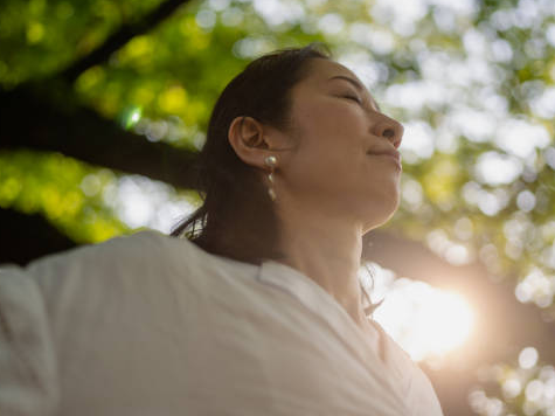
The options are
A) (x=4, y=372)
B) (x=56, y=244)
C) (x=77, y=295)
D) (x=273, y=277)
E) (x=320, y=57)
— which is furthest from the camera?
(x=56, y=244)

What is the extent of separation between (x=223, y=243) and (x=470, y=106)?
6253 millimetres

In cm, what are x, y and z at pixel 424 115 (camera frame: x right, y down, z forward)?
(189, -119, 737)

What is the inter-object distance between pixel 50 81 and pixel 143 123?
4.80 ft

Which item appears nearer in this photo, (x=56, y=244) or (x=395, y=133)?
(x=395, y=133)

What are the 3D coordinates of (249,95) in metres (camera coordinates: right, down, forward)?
(-0.10, -0.39, 2.02)

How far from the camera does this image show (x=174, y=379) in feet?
3.48

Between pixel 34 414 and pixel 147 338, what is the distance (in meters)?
0.24

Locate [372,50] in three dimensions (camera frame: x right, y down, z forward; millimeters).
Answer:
(1169, -1941, 7109)

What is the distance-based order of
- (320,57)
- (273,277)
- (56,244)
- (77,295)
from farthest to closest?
(56,244) > (320,57) > (273,277) > (77,295)

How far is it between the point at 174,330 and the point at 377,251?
4.47 m

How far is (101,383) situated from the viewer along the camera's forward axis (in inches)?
39.2

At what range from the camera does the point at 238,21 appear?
23.4ft

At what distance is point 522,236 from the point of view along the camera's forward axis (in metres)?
6.73

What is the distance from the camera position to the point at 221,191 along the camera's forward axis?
1835mm

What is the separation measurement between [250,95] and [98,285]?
1.09m

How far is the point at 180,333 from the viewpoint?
1.12 m

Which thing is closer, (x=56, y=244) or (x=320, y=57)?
(x=320, y=57)

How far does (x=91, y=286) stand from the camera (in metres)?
1.09

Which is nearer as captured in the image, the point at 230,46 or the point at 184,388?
the point at 184,388

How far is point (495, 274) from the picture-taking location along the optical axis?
6744 mm

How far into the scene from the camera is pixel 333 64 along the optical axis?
2000 mm

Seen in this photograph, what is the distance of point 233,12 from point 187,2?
1.13 metres
